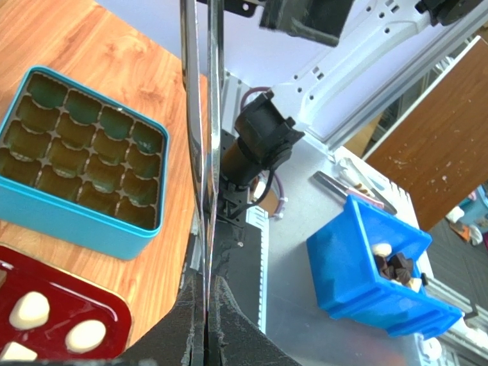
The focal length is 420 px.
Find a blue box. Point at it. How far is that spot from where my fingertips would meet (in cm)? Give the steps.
Where the fingertips would meet: at (206, 288), depth ≈ 14.9 cm
Blue box: at (358, 295), depth ≈ 56.9 cm
Forward = object depth − fingertip depth = 56.9 − 14.9 = 42.0 cm
Right of the fingertips ≈ 20.6 cm
Down from the fingertips ≈ 6.5 cm
Straight-line distance = √(forward² + right² + down²) = √(42.0² + 20.6² + 6.5²) = 47.2 cm
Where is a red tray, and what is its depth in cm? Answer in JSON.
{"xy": [81, 302], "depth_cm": 41.5}
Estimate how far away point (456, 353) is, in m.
0.778
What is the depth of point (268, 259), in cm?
61.5
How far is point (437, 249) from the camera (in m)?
3.082
